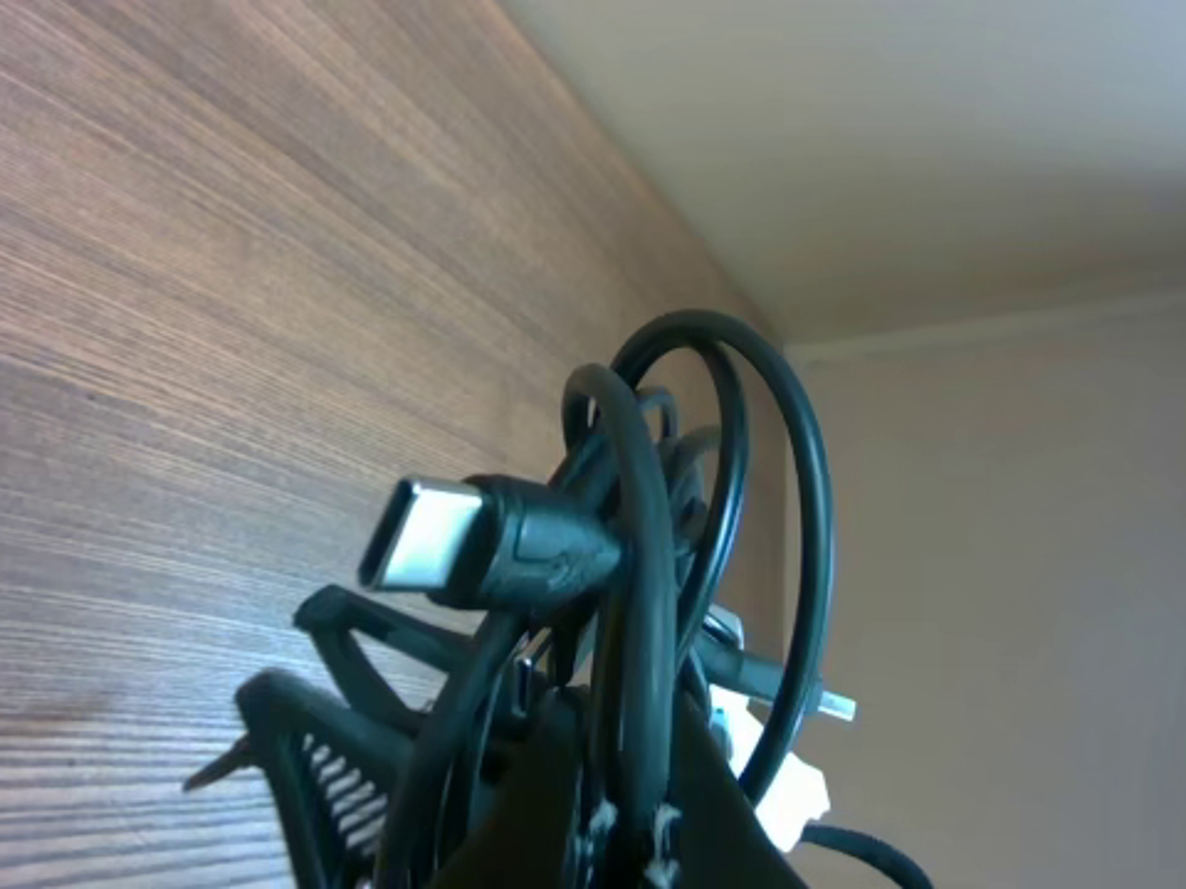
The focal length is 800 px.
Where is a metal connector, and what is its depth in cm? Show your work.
Pixel: (431, 514)
Edge pixels: (396, 589), (446, 481)
Apparent size = sqrt((446 - 396)^2 + (589 - 481)^2) = 119 px
True size ≈ 1.3 cm
Depth = focal length * true size / apparent size = 800 * 1.3 / 119 = 8.7 cm
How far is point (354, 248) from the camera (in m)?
0.45
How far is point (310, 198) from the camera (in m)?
0.42
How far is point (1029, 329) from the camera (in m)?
0.96
